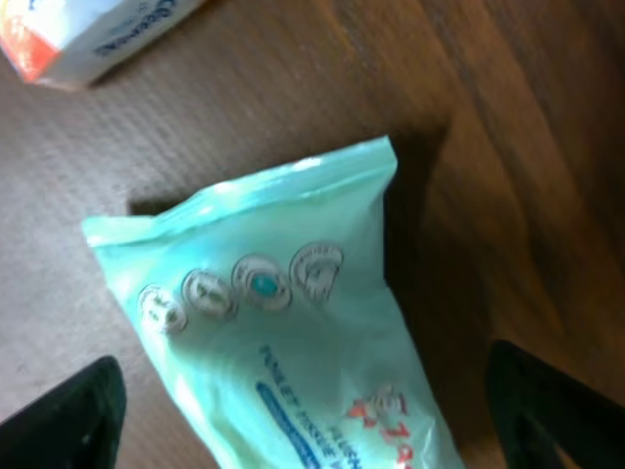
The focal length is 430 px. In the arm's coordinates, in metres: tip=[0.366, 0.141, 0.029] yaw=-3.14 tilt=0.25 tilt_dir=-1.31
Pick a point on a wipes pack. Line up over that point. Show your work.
Wipes pack: pixel (243, 275)
Spot straight below the gripper: (296, 367)
Error right in the image ≈ -0.013 m
Error up in the image ≈ 0.022 m
Image right, in the arm's axes = (cos(yaw), sin(yaw)) = (cos(-3.14), sin(-3.14)) = (-1.000, -0.002)
Image up, in the arm's axes = (-sin(yaw), cos(yaw)) = (0.002, -1.000)
Move = error right · image right + error up · image up = -0.013 · (-1.000, -0.002) + 0.022 · (0.002, -1.000) = (0.013, -0.022) m
Goal = tip + move = (0.366, 0.141) + (0.013, -0.022) = (0.379, 0.119) m
Length of the move = √(0.013² + (-0.022)²) = 0.026 m
Lined up to begin with (within 0.02 m)? 0.026 ≥ 0.02, so no
